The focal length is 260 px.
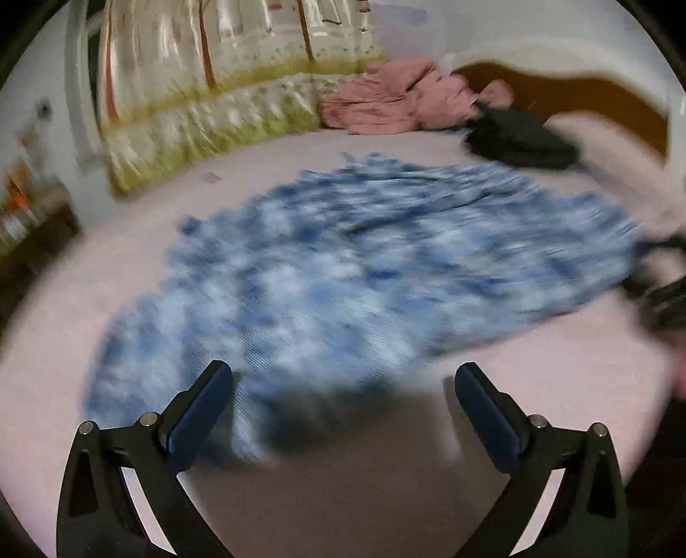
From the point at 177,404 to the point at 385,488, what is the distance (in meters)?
0.086

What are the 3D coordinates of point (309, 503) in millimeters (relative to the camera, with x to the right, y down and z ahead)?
(-13, 88, 81)

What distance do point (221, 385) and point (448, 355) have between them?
0.365 ft

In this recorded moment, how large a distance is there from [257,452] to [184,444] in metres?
0.048

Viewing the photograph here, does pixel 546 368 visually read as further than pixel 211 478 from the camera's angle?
Yes

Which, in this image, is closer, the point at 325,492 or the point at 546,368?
the point at 325,492

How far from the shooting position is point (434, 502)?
0.075 metres

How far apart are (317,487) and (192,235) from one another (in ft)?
1.049

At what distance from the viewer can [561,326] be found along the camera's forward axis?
126 mm

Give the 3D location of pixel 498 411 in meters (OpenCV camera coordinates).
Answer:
(0.050, 0.040, 0.067)

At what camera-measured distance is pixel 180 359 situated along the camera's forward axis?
0.439 feet

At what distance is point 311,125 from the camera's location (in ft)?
3.494

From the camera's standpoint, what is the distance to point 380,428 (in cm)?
10.5

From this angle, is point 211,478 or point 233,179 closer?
point 211,478

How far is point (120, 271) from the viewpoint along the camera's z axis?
282 mm

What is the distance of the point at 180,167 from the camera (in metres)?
0.974

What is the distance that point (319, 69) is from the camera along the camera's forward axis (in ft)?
3.076

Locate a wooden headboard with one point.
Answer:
(579,92)
